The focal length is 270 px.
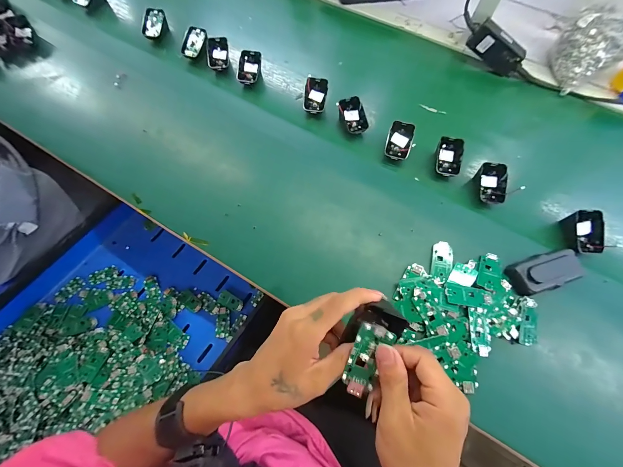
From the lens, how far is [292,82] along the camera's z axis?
1.925 feet

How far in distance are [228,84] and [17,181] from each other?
46.3 cm

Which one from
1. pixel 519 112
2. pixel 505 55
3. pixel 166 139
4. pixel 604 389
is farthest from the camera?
pixel 519 112

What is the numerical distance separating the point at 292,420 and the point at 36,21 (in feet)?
3.397

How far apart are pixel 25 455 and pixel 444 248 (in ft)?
1.779

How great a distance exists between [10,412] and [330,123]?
32.38 inches

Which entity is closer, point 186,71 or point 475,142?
point 186,71

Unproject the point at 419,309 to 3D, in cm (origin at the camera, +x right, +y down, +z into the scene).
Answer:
(15.5, 11.0, 38.5)

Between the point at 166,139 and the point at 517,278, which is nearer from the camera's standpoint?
the point at 517,278

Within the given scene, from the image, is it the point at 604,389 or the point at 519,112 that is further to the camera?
the point at 519,112

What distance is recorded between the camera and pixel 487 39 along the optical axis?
0.560 m

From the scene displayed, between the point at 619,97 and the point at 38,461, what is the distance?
3.606 ft

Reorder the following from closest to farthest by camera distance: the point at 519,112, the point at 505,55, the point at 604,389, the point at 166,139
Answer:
1. the point at 604,389
2. the point at 166,139
3. the point at 505,55
4. the point at 519,112

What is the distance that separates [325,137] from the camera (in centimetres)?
52.6

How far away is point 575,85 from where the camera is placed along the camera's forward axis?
56.8 cm

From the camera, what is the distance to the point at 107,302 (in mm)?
620

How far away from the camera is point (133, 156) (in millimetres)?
503

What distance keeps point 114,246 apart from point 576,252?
0.942m

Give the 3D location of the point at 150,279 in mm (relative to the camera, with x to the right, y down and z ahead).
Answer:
(-387, 111, 642)

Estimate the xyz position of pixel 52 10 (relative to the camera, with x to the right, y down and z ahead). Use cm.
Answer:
(-64.1, -55.2, 66.3)

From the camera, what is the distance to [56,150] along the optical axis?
0.545m

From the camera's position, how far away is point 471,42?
57.8 cm

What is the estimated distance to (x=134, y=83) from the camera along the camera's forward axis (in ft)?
1.854
